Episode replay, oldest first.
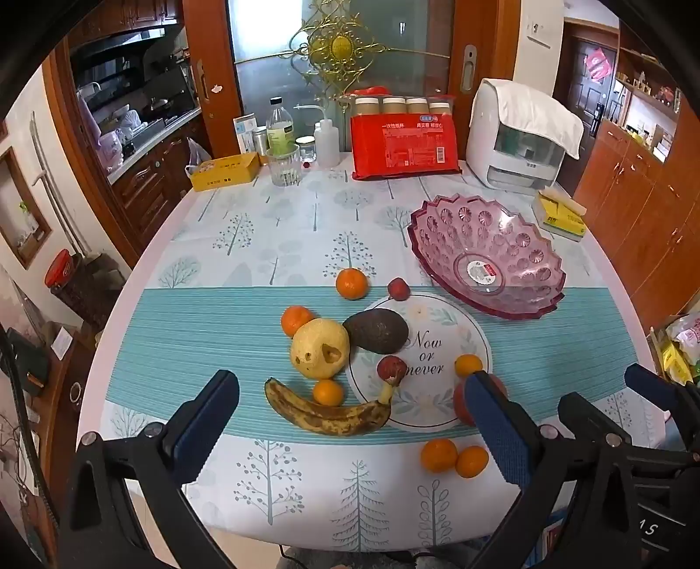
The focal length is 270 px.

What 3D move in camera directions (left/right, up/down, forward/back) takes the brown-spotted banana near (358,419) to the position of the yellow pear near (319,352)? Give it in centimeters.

4.1 centimeters to the left, 6.5 centimeters up, 3.1 centimeters forward

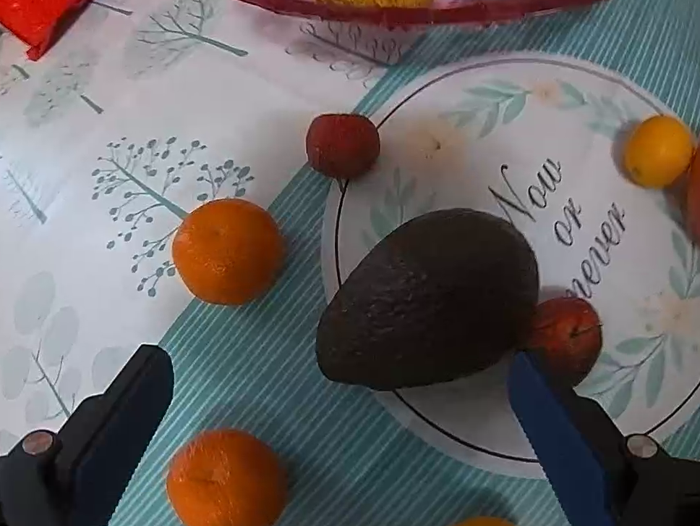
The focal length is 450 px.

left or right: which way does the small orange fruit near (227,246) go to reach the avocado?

right

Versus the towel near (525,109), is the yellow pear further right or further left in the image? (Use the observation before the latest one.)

left

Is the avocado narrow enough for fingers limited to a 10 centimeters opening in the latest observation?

yes

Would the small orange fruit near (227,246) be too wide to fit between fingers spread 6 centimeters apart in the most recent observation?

no

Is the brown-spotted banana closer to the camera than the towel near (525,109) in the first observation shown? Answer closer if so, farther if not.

closer

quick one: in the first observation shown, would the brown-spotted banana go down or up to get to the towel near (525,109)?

up

